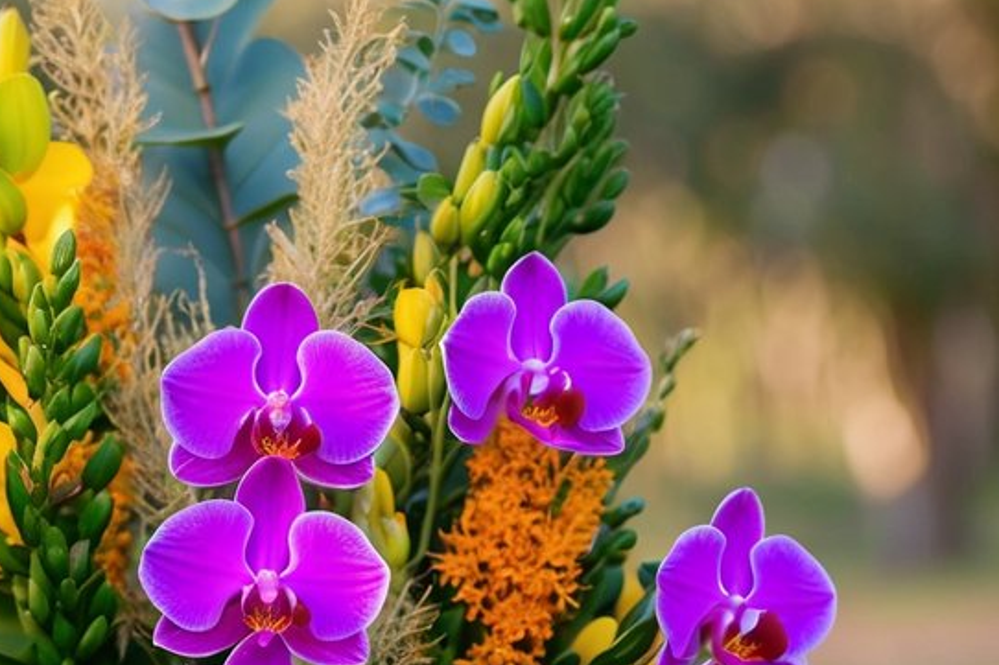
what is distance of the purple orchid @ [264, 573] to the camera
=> 108.8cm
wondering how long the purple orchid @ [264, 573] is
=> 7.8cm
